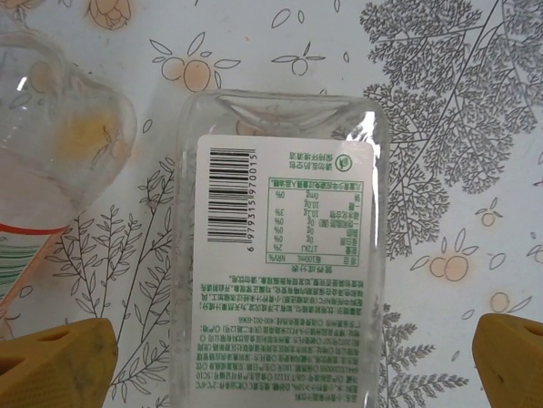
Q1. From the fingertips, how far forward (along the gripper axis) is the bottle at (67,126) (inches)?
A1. Estimated 2.8 in.

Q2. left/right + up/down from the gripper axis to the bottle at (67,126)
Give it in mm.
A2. The in-plane displacement from the gripper axis to the bottle at (67,126) amounts to 91 mm to the left and 38 mm up.

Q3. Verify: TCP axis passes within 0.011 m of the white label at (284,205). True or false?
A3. false

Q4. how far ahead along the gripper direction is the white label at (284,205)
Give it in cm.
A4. 2.5 cm.

